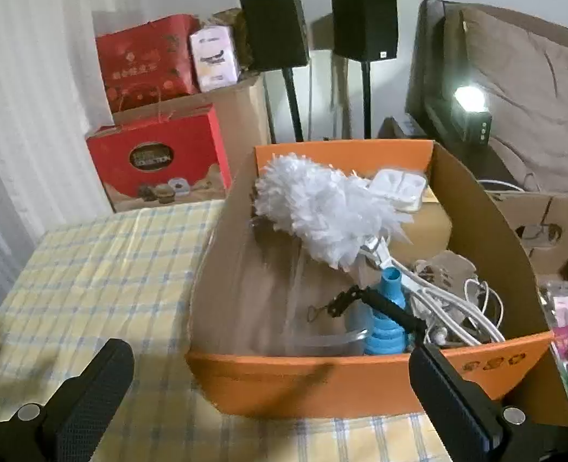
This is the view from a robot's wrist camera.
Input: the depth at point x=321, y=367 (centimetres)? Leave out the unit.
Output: 17.1
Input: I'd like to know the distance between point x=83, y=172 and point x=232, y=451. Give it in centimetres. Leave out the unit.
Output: 63.3
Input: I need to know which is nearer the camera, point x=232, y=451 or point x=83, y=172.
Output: point x=232, y=451
